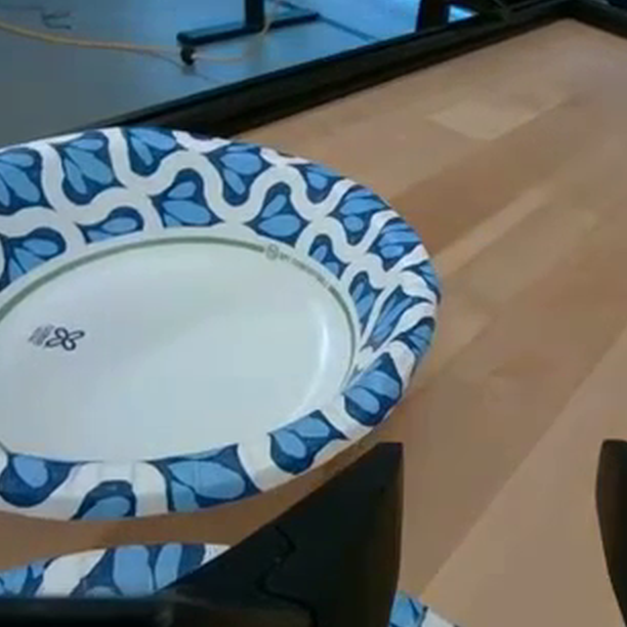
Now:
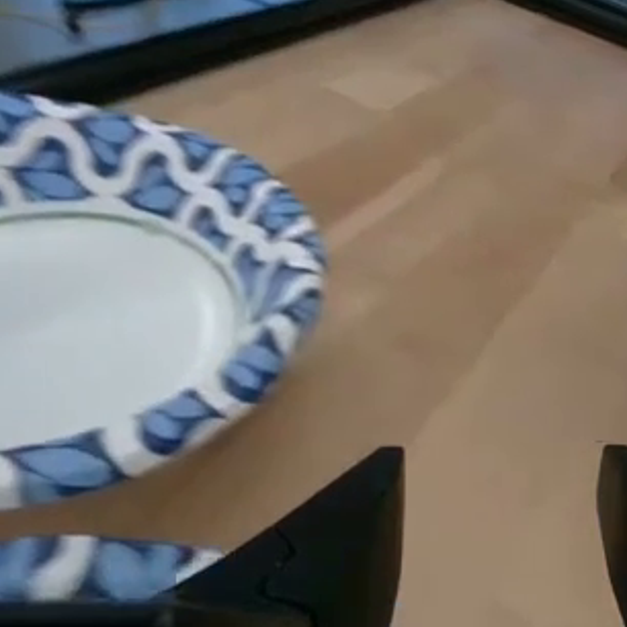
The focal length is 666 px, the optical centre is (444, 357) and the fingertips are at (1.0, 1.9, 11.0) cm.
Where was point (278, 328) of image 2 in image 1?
[398, 355]
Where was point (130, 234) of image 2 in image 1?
[254, 259]
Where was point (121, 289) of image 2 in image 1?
[246, 312]
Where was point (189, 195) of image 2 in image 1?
[310, 223]
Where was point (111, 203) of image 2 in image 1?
[238, 230]
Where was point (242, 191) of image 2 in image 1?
[361, 221]
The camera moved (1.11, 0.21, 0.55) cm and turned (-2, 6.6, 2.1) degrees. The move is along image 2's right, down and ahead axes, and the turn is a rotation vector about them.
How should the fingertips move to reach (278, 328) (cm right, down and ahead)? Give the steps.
Same point in image 1: (398, 355)
Lens distortion: small
Without the rotation = (398, 355) rotated by (2, -6.6, -2.1) degrees = (319, 335)
Shift in x = 319 - 278 = 41 px
Pixels from centre = 319 - 444 = -125 px
Depth = (focal length * move right - pixels from centre * move ahead) / shift = (666 * 1.11 - (-125) * 0.55) / 41 = (739.26 - (-68.75)) / 41 = 808.01 / 41 = 19.7 cm
Right of the camera = (x - centre x) * depth / focal length = (278 - 444) * 19.7 / 666 = -4.9 cm
Down from the camera = (y - centre y) * depth / focal length = (328 - 357) * 19.7 / 666 = -0.9 cm
Offset = (right, down, depth) - fingertips = (-4.9, -0.9, 19.7) - (1.0, 1.9, 11.0) = (-5.9, -2.8, 8.7) cm
Would the fingertips close on that exact spot? no
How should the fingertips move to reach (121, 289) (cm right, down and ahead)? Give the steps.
Same point in image 1: (246, 312)
Lens distortion: small
Without the rotation = (246, 312) rotated by (2, -6.6, -2.1) degrees = (156, 295)
Shift in x = 156 - 121 = 35 px
Pixels from centre = 156 - 444 = -288 px
Depth = (focal length * move right - pixels from centre * move ahead) / shift = (666 * 1.11 - (-288) * 0.55) / 35 = (739.26 - (-158.4)) / 35 = 897.66 / 35 = 25.6 cm
Right of the camera = (x - centre x) * depth / focal length = (121 - 444) * 25.6 / 666 = -12.4 cm
Down from the camera = (y - centre y) * depth / focal length = (289 - 357) * 25.6 / 666 = -2.6 cm
Offset = (right, down, depth) - fingertips = (-12.4, -2.6, 25.6) - (1.0, 1.9, 11.0) = (-13.4, -4.5, 14.6) cm
Would the fingertips close on that exact spot? no
